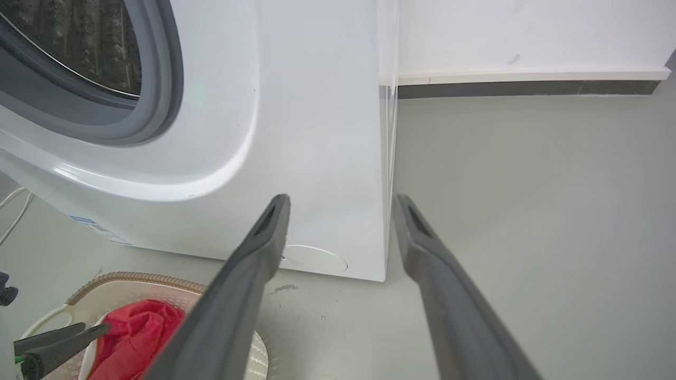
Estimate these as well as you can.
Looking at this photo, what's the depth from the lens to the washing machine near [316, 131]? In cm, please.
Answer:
20.1 cm
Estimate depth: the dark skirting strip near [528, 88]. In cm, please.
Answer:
70.2 cm
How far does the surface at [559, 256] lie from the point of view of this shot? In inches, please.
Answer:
17.1 in
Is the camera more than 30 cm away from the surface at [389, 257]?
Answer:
Yes
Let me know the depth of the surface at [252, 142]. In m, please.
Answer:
0.223 m
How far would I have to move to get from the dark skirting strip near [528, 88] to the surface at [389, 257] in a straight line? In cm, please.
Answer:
63.0 cm
